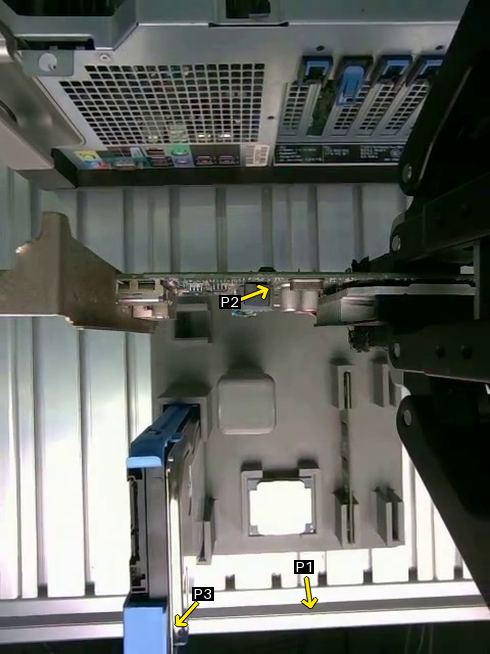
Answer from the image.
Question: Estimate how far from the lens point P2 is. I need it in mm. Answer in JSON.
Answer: {"answer_mm": 142}

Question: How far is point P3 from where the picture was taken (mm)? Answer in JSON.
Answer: {"answer_mm": 193}

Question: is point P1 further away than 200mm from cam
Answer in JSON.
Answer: {"answer": true}

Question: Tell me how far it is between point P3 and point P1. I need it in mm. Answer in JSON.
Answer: {"answer_mm": 203}

